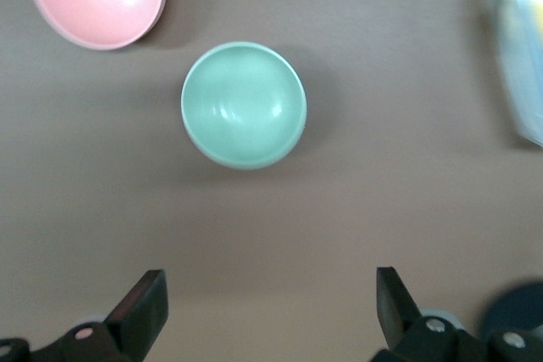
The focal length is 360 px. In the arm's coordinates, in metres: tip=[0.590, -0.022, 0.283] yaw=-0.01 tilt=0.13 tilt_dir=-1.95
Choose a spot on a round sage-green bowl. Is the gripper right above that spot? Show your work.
Round sage-green bowl: at (243, 105)
Spot straight below the gripper: (294, 145)
Error right in the picture ≈ -0.061 m
Error up in the picture ≈ 0.041 m
Picture right, in the arm's axes = (cos(yaw), sin(yaw)) = (cos(-0.01), sin(-0.01)) = (1.000, -0.010)
Picture up, in the arm's axes = (-sin(yaw), cos(yaw)) = (0.010, 1.000)
Move = error right · picture right + error up · picture up = -0.061 · (1.000, -0.010) + 0.041 · (0.010, 1.000) = (-0.061, 0.042) m
New position = tip + move = (0.590, -0.022) + (-0.061, 0.042) = (0.529, 0.020) m
Length of the move = √((-0.061)² + 0.042²) = 0.074 m
Lined up (within 0.02 m)? 0.074 ≥ 0.02, so no
